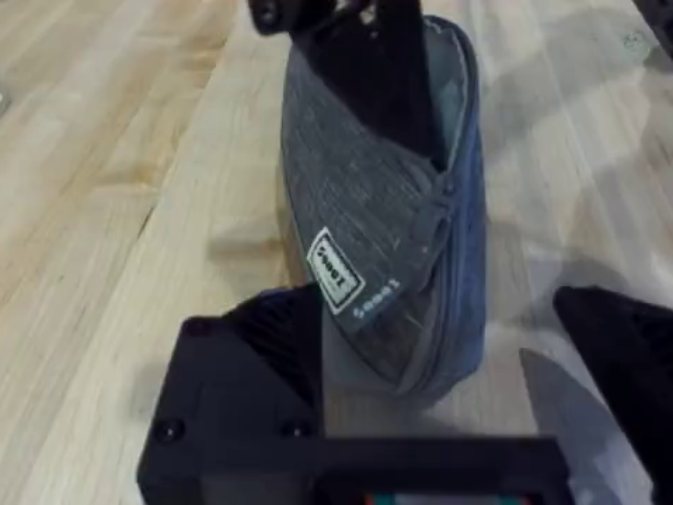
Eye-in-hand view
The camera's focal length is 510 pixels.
how far is the point at (586, 209) from the point at (499, 278) in real life
Answer: about 82 millimetres
Work out how far the point at (382, 46) is from the camera's viewpoint.
Answer: about 141 millimetres
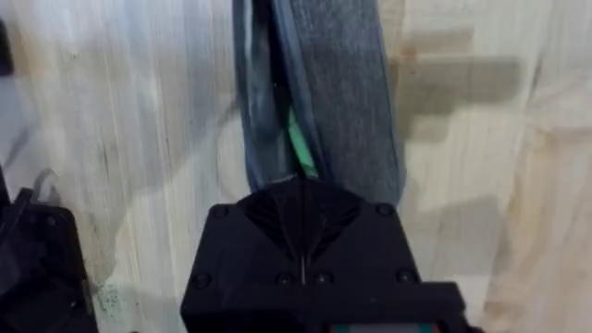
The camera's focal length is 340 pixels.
how far is the point at (416, 207) from the point at (18, 104) in real life
Answer: about 352 millimetres
Work out how far the point at (416, 207) is from the camera's viewpoint.
Answer: about 268 millimetres
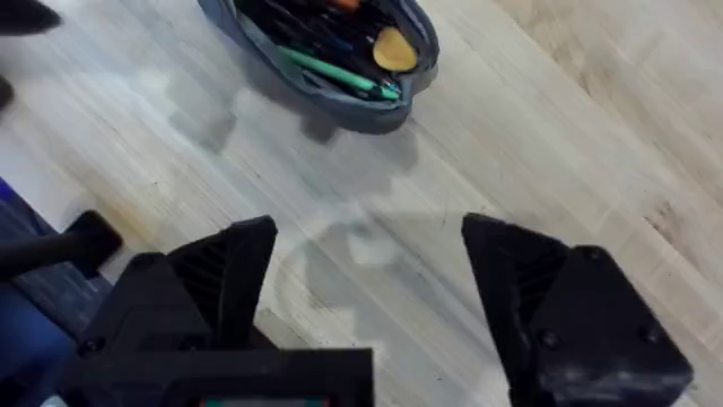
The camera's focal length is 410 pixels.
how far is the point at (583, 182) from the point at (28, 25) in real life
Answer: about 414 millimetres
Work out how far the point at (44, 182) is from the camera's viewpoint.
Answer: about 397 millimetres
